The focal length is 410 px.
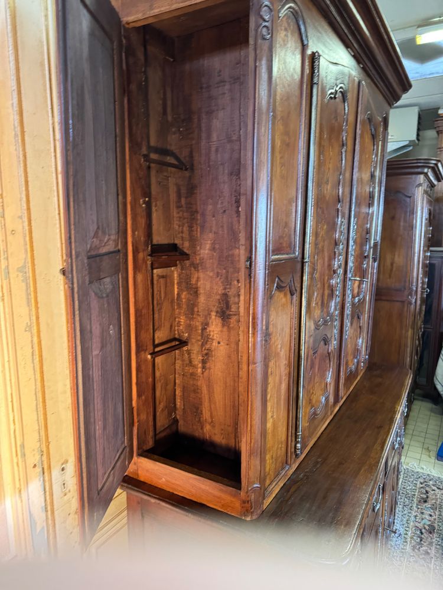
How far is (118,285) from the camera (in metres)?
1.11

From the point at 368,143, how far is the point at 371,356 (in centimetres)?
208

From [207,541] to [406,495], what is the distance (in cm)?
186

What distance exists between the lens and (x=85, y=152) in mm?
862

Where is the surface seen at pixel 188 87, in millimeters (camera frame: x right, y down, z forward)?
(-106, -663, 1293)

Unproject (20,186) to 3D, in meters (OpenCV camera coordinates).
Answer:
(-0.45, -0.25, 0.92)

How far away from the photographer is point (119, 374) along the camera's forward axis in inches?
44.1

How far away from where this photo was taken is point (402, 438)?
2.15 m

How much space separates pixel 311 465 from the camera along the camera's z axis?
1420 millimetres

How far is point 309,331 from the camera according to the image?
1348mm

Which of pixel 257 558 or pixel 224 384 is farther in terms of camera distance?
pixel 224 384

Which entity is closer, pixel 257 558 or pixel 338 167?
pixel 257 558

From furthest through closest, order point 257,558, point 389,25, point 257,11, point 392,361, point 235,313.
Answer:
point 392,361
point 389,25
point 235,313
point 257,558
point 257,11

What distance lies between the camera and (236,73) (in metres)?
1.22

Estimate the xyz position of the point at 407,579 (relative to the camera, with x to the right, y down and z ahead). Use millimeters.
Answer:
(874, 1336, 1903)

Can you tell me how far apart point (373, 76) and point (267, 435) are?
5.22 ft

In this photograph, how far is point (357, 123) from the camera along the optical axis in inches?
63.4

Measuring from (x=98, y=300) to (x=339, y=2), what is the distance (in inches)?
44.1

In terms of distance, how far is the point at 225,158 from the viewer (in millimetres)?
1270

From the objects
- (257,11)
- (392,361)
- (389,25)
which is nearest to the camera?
(257,11)

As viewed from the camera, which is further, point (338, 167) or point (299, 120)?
point (338, 167)

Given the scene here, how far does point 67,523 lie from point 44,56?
1176 millimetres

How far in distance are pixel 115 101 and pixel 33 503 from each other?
103 cm
